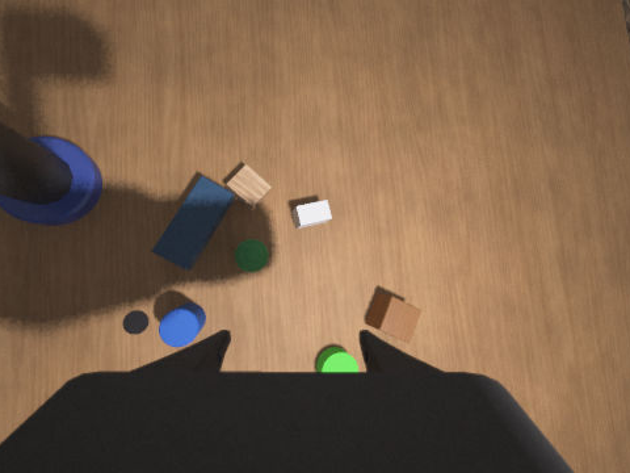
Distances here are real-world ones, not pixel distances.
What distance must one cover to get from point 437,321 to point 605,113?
48.7 cm

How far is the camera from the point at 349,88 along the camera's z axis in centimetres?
40.1

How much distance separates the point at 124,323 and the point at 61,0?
0.371m

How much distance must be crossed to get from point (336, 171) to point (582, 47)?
0.522m

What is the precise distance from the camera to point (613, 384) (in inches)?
17.76

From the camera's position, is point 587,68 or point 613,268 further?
point 587,68

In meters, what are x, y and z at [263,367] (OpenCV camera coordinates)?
(-0.061, 0.151, 0.333)

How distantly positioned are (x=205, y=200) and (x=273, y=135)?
12.4cm

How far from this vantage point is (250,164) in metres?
0.356

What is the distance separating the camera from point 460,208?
1.383 ft

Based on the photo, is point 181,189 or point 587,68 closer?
point 181,189

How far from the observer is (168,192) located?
330mm

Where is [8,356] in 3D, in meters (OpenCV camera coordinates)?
(-0.300, 0.118, 0.278)

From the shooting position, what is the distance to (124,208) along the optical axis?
0.317m

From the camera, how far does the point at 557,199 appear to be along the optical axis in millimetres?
467

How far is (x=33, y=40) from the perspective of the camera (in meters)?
0.315

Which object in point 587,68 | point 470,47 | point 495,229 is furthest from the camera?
point 587,68
